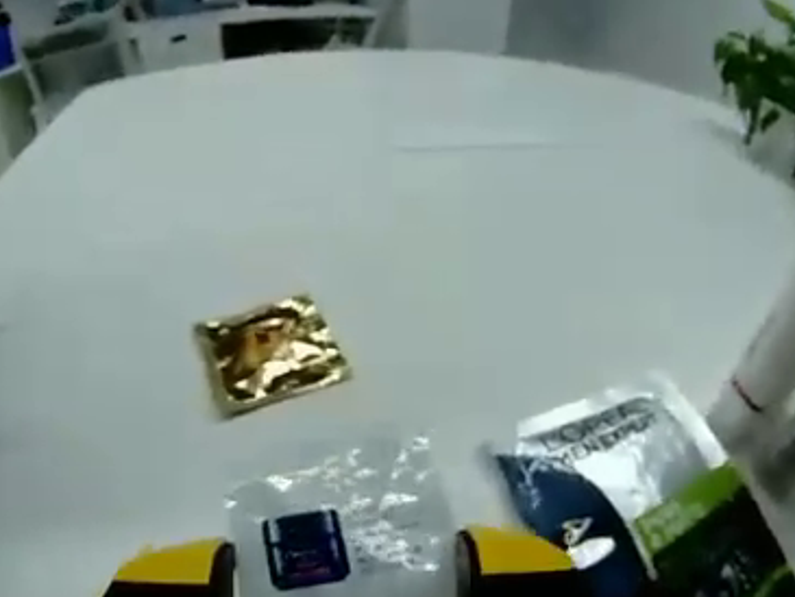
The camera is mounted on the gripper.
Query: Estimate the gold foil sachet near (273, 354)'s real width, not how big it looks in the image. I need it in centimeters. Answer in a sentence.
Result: Width-wise, the gold foil sachet near (273, 354) comes in at 6.3 centimeters.
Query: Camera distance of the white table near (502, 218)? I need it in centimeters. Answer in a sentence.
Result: Seen from the camera, the white table near (502, 218) lies at a depth of 32.2 centimeters.
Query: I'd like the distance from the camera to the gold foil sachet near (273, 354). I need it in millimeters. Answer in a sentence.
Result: The camera sees the gold foil sachet near (273, 354) at a depth of 223 millimeters.
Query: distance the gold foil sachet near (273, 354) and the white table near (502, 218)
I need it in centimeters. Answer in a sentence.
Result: The estimated distance from the white table near (502, 218) to the gold foil sachet near (273, 354) is 20.5 centimeters.
